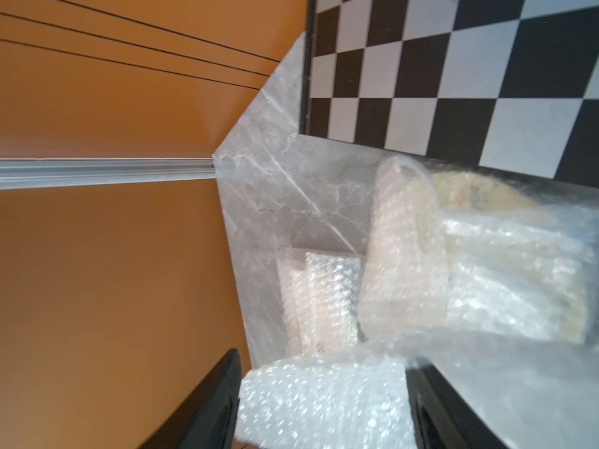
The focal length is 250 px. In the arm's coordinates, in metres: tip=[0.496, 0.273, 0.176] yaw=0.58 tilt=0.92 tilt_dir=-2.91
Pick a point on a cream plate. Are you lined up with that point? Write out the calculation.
Cream plate: at (488, 195)
Spot straight below the gripper: (467, 278)
Offset right in the image ≈ 0.005 m
Offset up in the image ≈ 0.053 m
Image right, in the arm's axes = (cos(yaw), sin(yaw)) = (cos(0.58), sin(0.58)) = (0.836, 0.548)
Image up, in the arm's axes = (-sin(yaw), cos(yaw)) = (-0.548, 0.836)
Move = offset right * image right + offset up * image up = 0.005 * (0.836, 0.548) + 0.053 * (-0.548, 0.836) = (-0.025, 0.047) m
Goal = tip + move = (0.496, 0.273) + (-0.025, 0.047) = (0.471, 0.320) m
Distance to move = sqrt((-0.025)^2 + 0.047^2) = 0.053 m
Lined up (within 0.02 m)? 0.053 >= 0.02, so no
